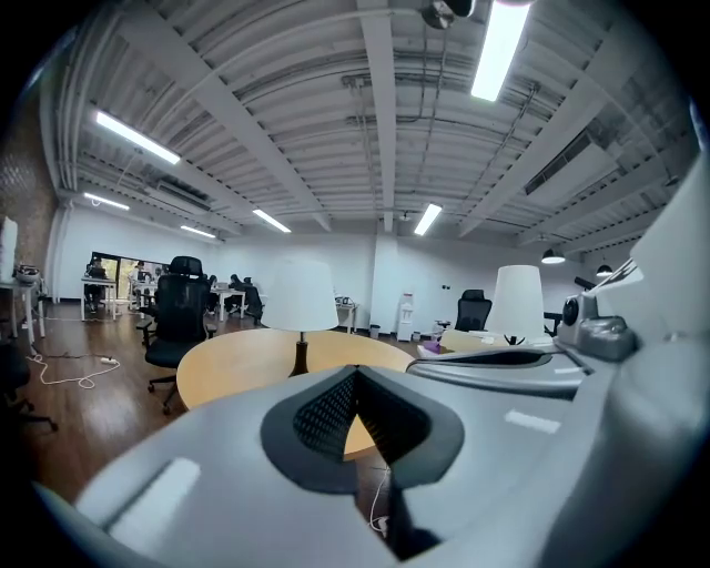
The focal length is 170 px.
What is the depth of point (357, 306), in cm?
409.0
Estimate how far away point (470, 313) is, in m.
2.086
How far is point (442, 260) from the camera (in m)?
3.982
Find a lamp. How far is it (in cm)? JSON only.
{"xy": [300, 297], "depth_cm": 38.3}
